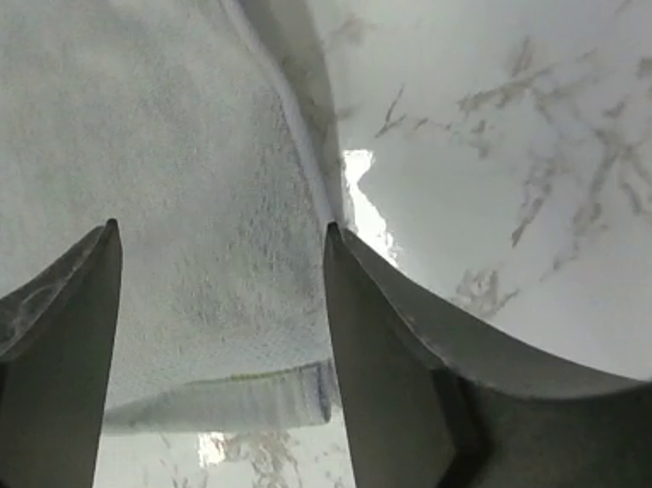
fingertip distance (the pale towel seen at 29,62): 156mm
